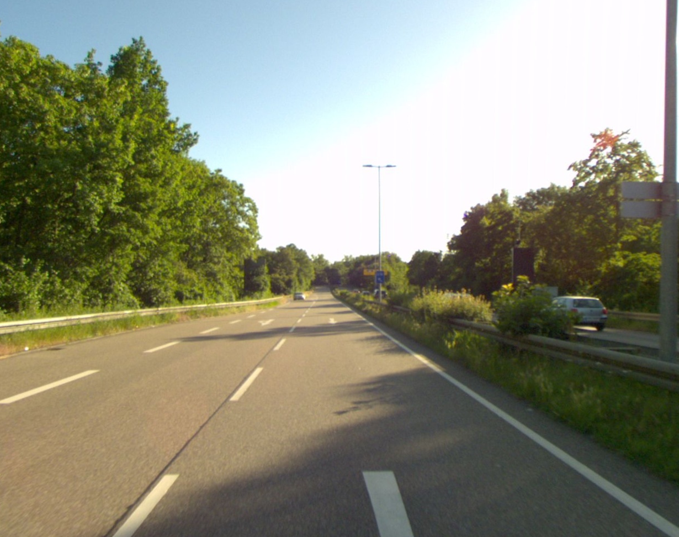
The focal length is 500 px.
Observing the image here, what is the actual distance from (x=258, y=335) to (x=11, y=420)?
12.2m

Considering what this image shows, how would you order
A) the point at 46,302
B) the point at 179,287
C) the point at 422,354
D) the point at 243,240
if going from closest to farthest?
the point at 422,354
the point at 46,302
the point at 179,287
the point at 243,240

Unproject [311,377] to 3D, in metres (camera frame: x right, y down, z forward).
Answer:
(-0.59, 2.10, 9.57)

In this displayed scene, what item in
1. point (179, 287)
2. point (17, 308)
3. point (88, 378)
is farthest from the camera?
point (179, 287)

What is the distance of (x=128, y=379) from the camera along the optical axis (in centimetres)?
949

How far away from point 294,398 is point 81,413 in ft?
10.0

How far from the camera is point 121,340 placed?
17.0 m

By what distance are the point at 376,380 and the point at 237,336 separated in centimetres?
996

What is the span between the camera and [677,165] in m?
5.88

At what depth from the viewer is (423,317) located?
17.5m

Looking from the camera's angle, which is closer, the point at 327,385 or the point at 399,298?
the point at 327,385

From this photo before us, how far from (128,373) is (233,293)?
3305 centimetres

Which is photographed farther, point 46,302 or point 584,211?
point 584,211

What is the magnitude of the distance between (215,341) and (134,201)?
10.00 meters

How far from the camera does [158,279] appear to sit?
34190mm

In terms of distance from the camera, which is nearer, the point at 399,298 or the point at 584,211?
the point at 399,298

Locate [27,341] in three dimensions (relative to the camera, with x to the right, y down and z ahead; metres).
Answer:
(-8.59, 1.99, 13.23)

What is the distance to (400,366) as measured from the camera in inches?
426

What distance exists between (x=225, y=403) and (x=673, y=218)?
6246 millimetres

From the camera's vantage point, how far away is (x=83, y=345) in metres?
15.9

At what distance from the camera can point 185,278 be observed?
1437 inches

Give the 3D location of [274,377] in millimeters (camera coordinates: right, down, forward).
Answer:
(-1316, 2113, 9581)

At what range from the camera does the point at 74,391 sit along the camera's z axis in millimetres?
8333
